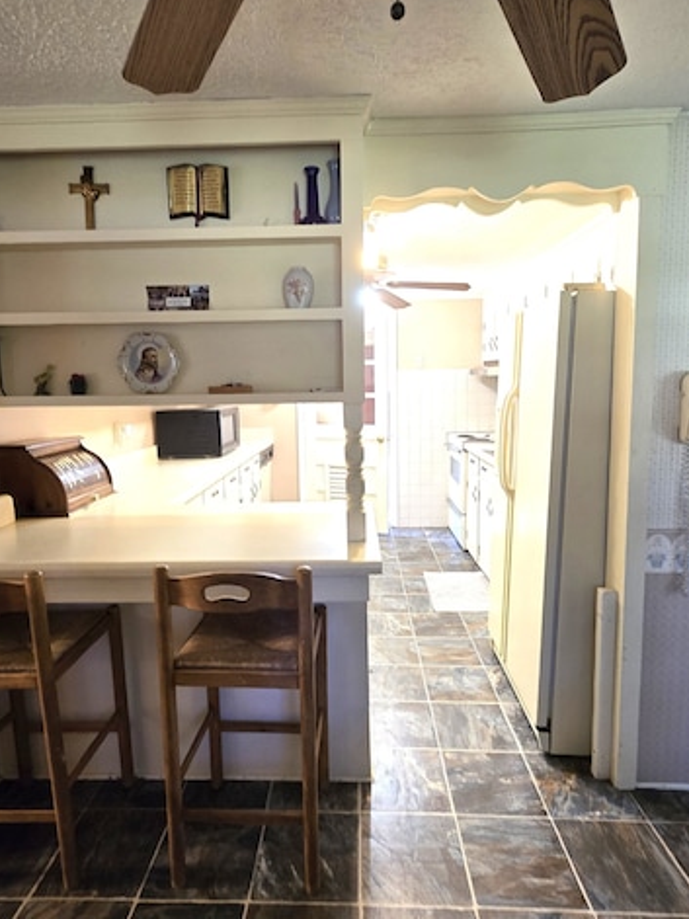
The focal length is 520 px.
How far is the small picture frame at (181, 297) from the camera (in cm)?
168.0
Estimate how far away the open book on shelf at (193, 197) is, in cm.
161.1
